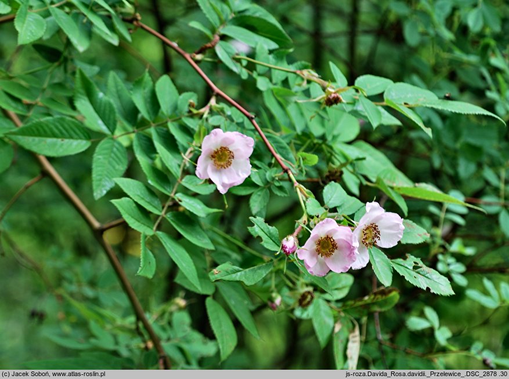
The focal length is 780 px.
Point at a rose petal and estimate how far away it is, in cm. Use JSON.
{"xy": [389, 229], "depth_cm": 52.4}
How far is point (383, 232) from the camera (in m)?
0.522
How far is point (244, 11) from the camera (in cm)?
66.4
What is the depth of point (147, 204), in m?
0.576
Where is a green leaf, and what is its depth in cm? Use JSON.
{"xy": [458, 108], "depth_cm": 56.6}
